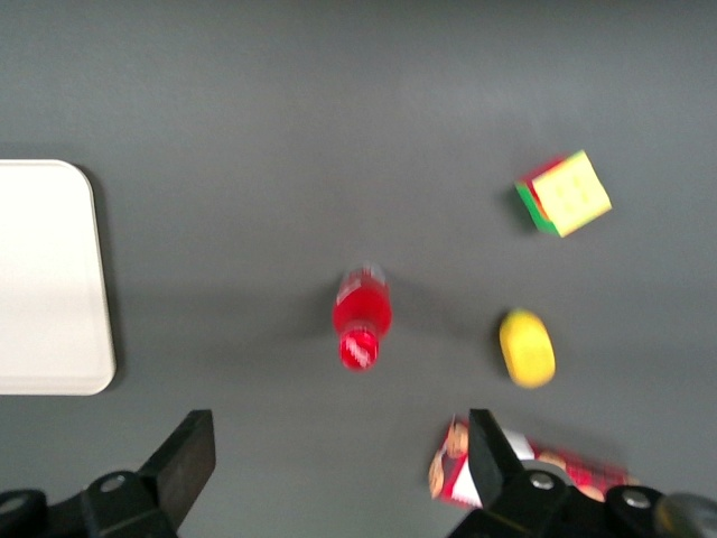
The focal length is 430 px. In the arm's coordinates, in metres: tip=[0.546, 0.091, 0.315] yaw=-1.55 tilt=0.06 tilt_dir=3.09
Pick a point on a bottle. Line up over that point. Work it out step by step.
Bottle: at (362, 307)
Going straight down, the gripper lands at: (357, 260)
Error right in the picture ≈ 0.007 m
Error up in the picture ≈ -0.017 m
Picture right, in the arm's axes = (cos(yaw), sin(yaw)) = (cos(-1.55), sin(-1.55)) = (0.021, -1.000)
Picture up, in the arm's axes = (-sin(yaw), cos(yaw)) = (1.000, 0.021)
Move = error right * picture right + error up * picture up = 0.007 * (0.021, -1.000) + (-0.017) * (1.000, 0.021) = (-0.017, -0.007) m
Goal = tip + move = (0.546, 0.091) + (-0.017, -0.007) = (0.529, 0.084) m
Distance to move = sqrt((-0.017)^2 + (-0.007)^2) = 0.018 m
Already lined up (within 0.02 m)? 0.018 < 0.02, so yes
